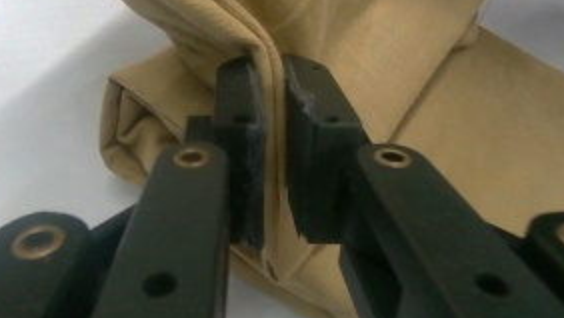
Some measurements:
Is it more than 0.075 metres from the camera to the spot at pixel <499, 203>? (Y/N) Y
Based on this photo, what's the distance between the spot at pixel <427, 39> and the spot at pixel <25, 171>? Roughly is fine. ~0.15 metres
How far is the spot at pixel <427, 39> beyond the spot at pixel <25, 171> as seen from the camera? Roughly is fine. ~0.03 metres
Less than 0.29 metres between the lens and the spot at pixel <441, 13>? (Y/N) Y
What is the distance between the camera and the spot at pixel <427, 297>? Roughly is fine. ~0.05 metres
